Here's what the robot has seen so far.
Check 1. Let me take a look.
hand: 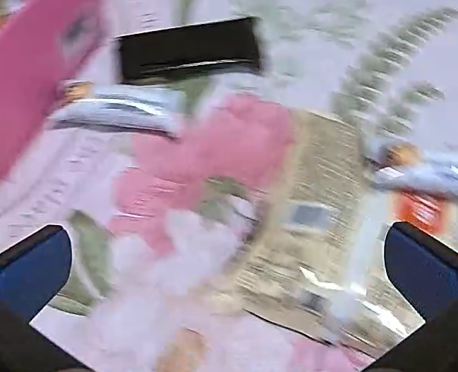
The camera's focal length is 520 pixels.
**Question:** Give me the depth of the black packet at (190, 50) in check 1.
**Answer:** 43.1 cm

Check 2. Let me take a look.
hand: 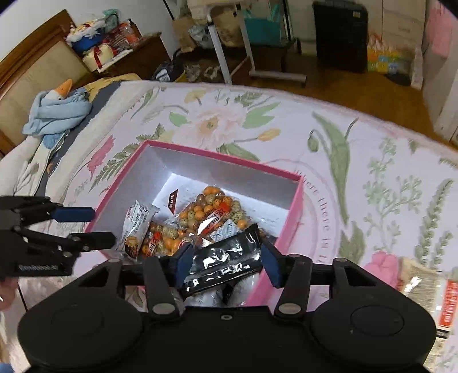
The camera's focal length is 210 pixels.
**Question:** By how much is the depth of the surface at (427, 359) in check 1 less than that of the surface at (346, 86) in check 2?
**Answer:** 99.0 cm

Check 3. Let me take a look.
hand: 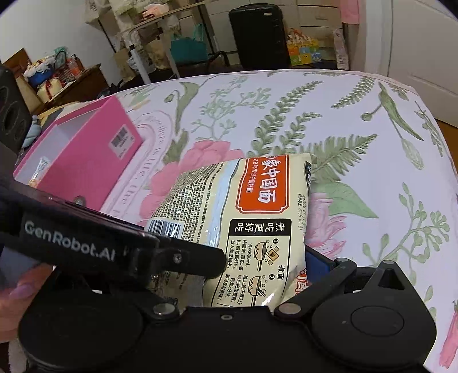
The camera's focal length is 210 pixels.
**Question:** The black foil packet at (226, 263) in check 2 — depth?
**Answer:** 26.3 cm

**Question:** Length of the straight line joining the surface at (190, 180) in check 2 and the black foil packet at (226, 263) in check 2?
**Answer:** 21.2 cm

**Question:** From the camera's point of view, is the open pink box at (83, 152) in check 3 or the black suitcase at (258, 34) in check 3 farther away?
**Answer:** The black suitcase

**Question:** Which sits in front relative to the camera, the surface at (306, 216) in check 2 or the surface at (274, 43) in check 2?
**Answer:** The surface at (306, 216) in check 2

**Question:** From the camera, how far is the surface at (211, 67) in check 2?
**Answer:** 134.7 cm

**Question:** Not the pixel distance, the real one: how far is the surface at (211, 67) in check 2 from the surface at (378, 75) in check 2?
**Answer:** 124.5 cm

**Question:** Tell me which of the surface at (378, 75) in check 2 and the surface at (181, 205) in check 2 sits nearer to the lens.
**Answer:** The surface at (181, 205) in check 2

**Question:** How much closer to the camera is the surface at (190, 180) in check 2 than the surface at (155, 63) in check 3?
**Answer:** 100.1 cm

